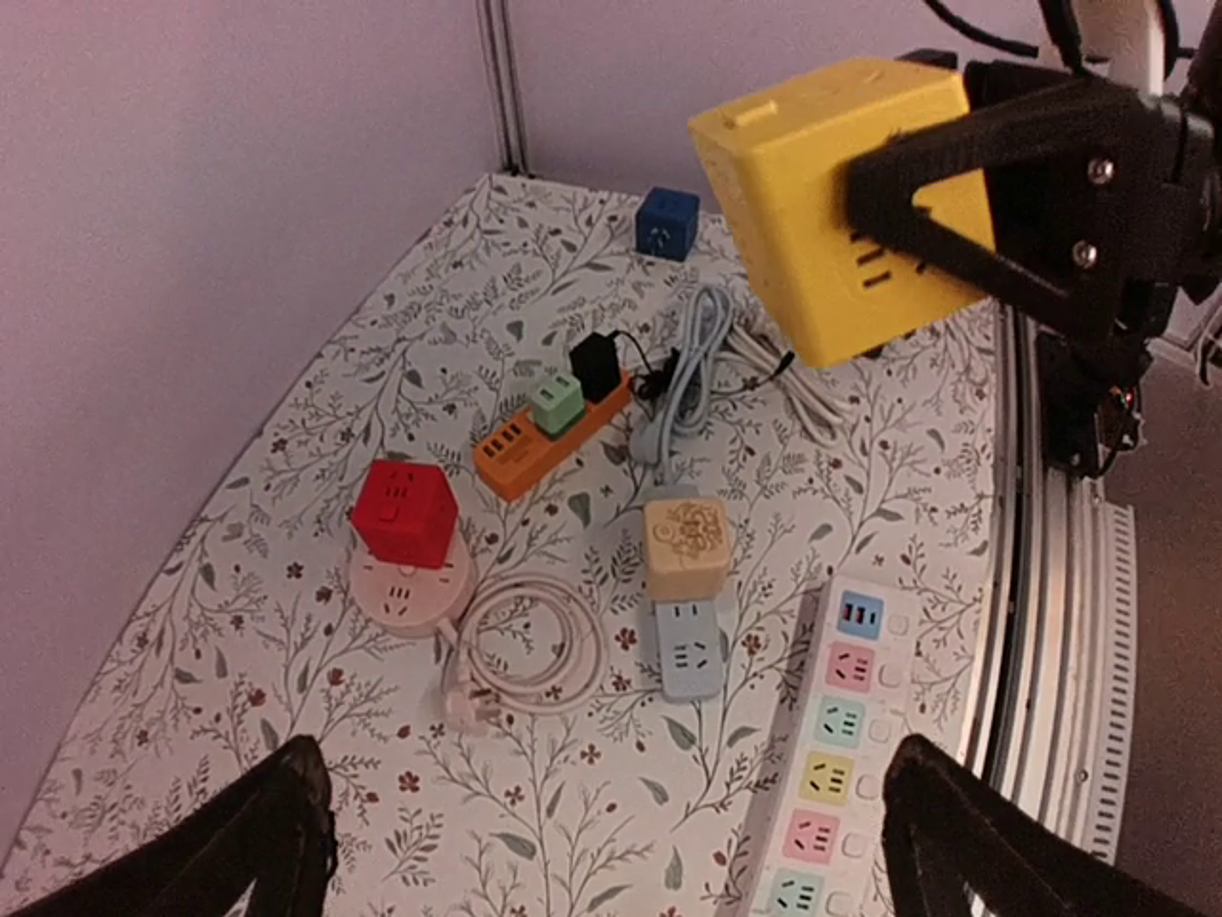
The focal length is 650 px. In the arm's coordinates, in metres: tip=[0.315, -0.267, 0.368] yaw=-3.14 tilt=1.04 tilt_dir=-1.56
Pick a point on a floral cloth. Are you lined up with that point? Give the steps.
Floral cloth: at (617, 807)
Spot straight below the gripper: (617, 829)
Gap right in the picture ≈ 0.000 m
Gap up in the picture ≈ 0.016 m
Picture right, in the arm's axes = (cos(yaw), sin(yaw)) = (cos(-3.14), sin(-3.14)) = (-1.000, -0.002)
Picture up, in the arm's axes = (-sin(yaw), cos(yaw)) = (0.002, -1.000)
Move = gap right × picture right + gap up × picture up = 0.000 × (-1.000, -0.002) + 0.016 × (0.002, -1.000) = (0.000, -0.016) m
Goal = tip + move = (0.315, -0.267) + (0.000, -0.016) = (0.315, -0.283) m
Distance to move = √(0.000² + (-0.016)²) = 0.016 m
Lined up (within 0.02 m)? 0.016 < 0.02, so yes
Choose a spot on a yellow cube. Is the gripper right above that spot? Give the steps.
Yellow cube: at (690, 545)
Spot straight below the gripper: (617, 829)
Gap right in the picture ≈ 0.049 m
Gap up in the picture ≈ 0.181 m
Picture right, in the arm's axes = (cos(yaw), sin(yaw)) = (cos(-3.14), sin(-3.14)) = (-1.000, -0.002)
Picture up, in the arm's axes = (-sin(yaw), cos(yaw)) = (0.002, -1.000)
Move = gap right × picture right + gap up × picture up = 0.049 × (-1.000, -0.002) + 0.181 × (0.002, -1.000) = (-0.049, -0.181) m
Goal = tip + move = (0.315, -0.267) + (-0.049, -0.181) = (0.266, -0.448) m
Distance to move = √((-0.049)² + (-0.181)²) = 0.188 m
Lined up (within 0.02 m)? 0.188 ≥ 0.02, so no
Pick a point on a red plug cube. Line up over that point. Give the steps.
Red plug cube: at (405, 516)
Spot straight below the gripper: (617, 829)
Gap right in the picture ≈ -0.149 m
Gap up in the picture ≈ 0.203 m
Picture right, in the arm's axes = (cos(yaw), sin(yaw)) = (cos(-3.14), sin(-3.14)) = (-1.000, -0.002)
Picture up, in the arm's axes = (-sin(yaw), cos(yaw)) = (0.002, -1.000)
Move = gap right × picture right + gap up × picture up = -0.149 × (-1.000, -0.002) + 0.203 × (0.002, -1.000) = (0.149, -0.203) m
Goal = tip + move = (0.315, -0.267) + (0.149, -0.203) = (0.464, -0.470) m
Distance to move = √(0.149² + (-0.203)²) = 0.252 m
Lined up already (within 0.02 m)? 0.252 ≥ 0.02, so no
